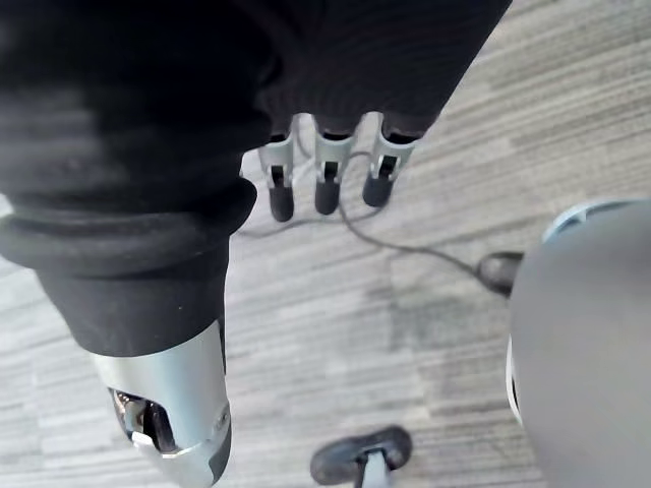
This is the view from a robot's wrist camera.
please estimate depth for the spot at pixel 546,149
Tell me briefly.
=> About 499 mm.
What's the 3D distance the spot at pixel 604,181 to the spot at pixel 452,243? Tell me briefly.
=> It's about 244 mm.
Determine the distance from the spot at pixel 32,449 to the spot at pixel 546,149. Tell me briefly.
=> roughly 1274 mm
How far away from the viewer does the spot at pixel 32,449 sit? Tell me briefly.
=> Its depth is about 745 mm.
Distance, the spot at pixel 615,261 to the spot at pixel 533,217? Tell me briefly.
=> Roughly 393 mm.
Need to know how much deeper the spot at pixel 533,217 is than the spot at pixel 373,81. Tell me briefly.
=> 421 mm more distance.
